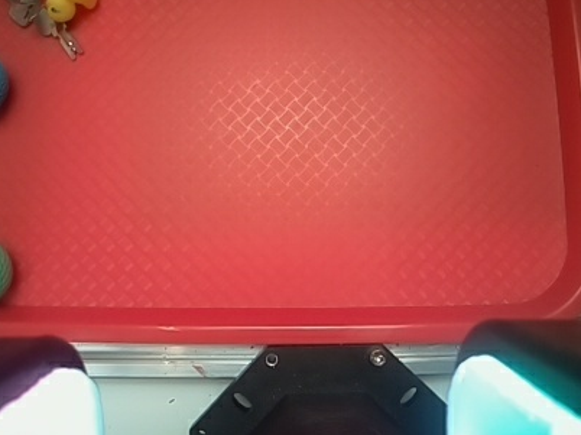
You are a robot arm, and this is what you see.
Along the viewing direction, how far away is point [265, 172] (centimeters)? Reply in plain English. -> Point [265, 172] has a depth from the camera of 31.0 cm.
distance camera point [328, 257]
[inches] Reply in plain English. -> Point [328, 257] lies at roughly 12.1 in from the camera.
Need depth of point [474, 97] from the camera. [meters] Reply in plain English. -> Point [474, 97] sits 0.319 m from the camera.
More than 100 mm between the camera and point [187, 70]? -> Yes.
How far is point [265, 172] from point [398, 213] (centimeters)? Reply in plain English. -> Taking depth into account, point [265, 172] and point [398, 213] are 9.0 cm apart.
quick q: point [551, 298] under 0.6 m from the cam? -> Yes.
